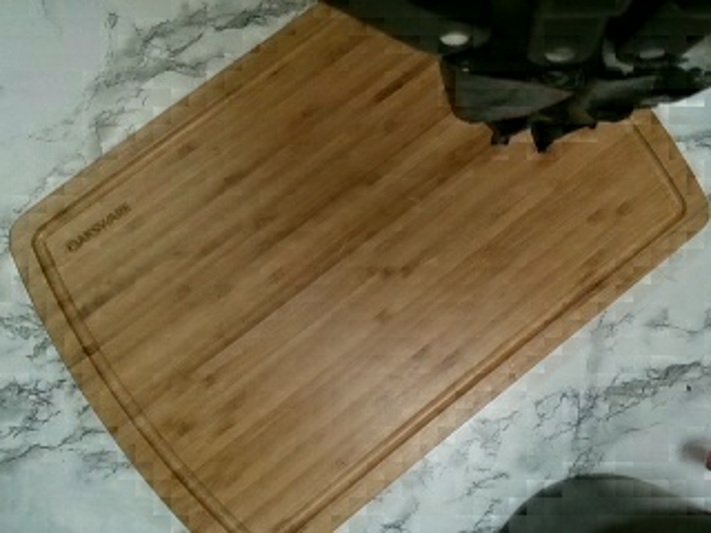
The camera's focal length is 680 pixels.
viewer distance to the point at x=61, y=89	513 mm.
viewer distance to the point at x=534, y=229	461 mm.
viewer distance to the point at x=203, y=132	487 mm.
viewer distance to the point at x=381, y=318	459 mm.
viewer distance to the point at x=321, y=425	454 mm.
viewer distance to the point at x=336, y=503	450 mm.
